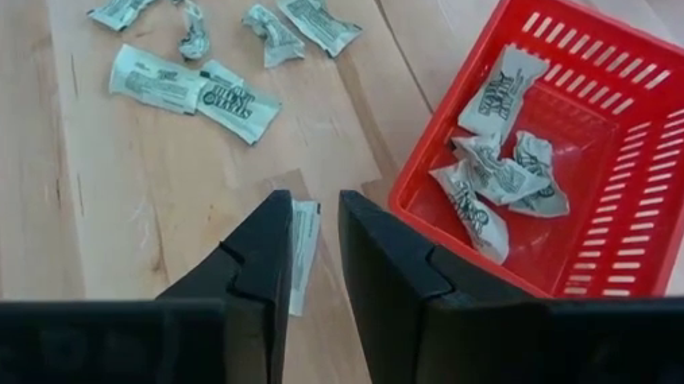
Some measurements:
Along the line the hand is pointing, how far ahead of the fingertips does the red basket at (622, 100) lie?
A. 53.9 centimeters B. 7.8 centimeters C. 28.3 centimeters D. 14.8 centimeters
D
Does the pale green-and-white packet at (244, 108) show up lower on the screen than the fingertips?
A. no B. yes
A
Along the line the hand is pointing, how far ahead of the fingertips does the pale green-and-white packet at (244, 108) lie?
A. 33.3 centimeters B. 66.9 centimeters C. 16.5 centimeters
C
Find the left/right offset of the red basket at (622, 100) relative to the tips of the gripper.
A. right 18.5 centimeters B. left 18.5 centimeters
A
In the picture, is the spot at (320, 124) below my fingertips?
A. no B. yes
A
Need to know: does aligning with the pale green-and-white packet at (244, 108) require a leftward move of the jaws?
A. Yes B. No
A
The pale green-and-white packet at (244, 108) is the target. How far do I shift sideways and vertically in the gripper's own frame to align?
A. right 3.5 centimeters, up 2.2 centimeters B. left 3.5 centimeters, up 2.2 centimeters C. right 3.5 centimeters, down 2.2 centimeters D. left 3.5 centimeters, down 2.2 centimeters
D
